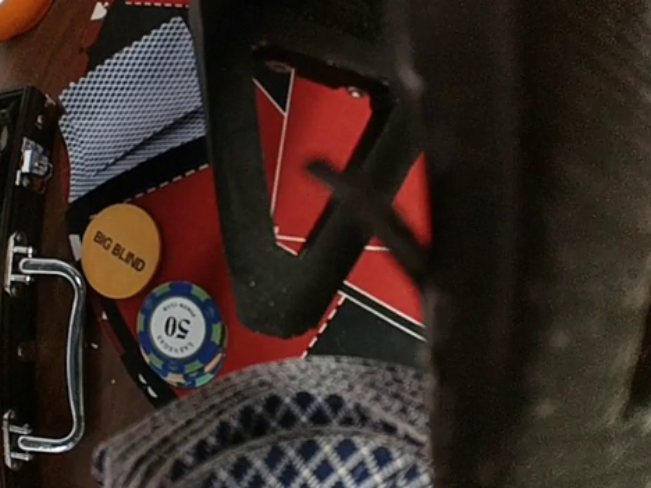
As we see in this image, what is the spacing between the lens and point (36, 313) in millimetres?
228

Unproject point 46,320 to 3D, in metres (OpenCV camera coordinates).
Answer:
(-0.155, 0.044, 0.227)

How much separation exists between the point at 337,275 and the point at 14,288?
19.5 cm

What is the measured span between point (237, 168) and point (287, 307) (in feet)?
0.098

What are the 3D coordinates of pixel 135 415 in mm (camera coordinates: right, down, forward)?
(-95, 87, 212)

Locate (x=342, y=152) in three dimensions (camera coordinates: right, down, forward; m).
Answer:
(0.008, -0.043, 0.215)

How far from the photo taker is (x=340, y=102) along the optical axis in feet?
0.717

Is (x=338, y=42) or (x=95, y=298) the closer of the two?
(x=338, y=42)

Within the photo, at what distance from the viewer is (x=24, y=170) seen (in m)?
0.208

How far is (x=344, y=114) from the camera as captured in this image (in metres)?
0.217

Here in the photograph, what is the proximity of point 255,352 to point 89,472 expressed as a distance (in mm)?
122

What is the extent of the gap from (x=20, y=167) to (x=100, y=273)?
74mm

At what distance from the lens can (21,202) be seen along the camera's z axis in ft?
0.700

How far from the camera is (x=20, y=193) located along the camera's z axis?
8.29 inches

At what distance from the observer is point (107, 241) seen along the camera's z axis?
0.221 m

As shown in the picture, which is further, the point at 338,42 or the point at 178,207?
the point at 178,207

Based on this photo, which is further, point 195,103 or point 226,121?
point 195,103

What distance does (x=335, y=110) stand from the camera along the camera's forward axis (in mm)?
218

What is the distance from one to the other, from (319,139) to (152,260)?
0.100 m

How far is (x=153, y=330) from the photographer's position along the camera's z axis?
0.190 m

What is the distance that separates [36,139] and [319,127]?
15.7 cm
